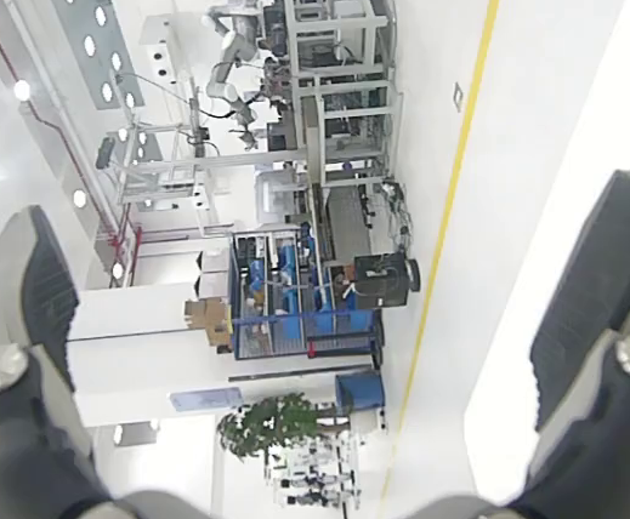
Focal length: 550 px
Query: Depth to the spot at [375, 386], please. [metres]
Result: about 5.861 metres
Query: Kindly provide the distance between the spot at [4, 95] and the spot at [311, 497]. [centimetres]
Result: about 619.0 centimetres
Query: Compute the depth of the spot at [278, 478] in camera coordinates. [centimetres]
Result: about 734.8 centimetres
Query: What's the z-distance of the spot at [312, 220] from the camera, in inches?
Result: about 190.4 inches
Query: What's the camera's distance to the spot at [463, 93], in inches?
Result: about 103.8 inches
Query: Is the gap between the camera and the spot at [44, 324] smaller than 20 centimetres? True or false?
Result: true
